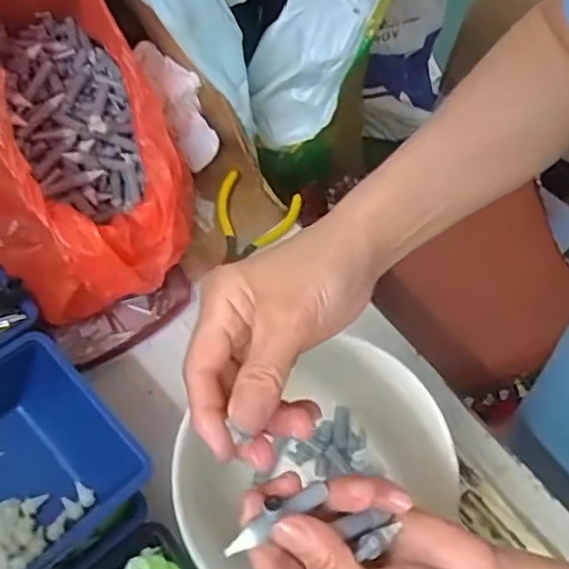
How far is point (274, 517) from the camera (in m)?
0.269
